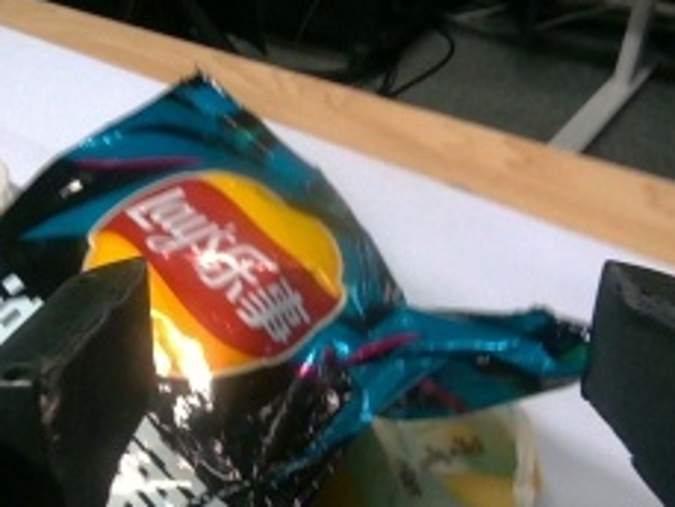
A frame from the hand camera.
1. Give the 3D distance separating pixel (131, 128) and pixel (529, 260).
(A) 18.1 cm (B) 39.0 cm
A
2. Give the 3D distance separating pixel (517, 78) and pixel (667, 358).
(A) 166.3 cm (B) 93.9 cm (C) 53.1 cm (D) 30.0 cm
A
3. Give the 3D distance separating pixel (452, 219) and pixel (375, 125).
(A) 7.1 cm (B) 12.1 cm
B
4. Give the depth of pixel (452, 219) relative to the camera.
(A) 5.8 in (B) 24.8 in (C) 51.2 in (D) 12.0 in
D
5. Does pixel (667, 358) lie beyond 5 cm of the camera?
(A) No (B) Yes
B
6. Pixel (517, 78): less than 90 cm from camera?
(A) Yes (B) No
B
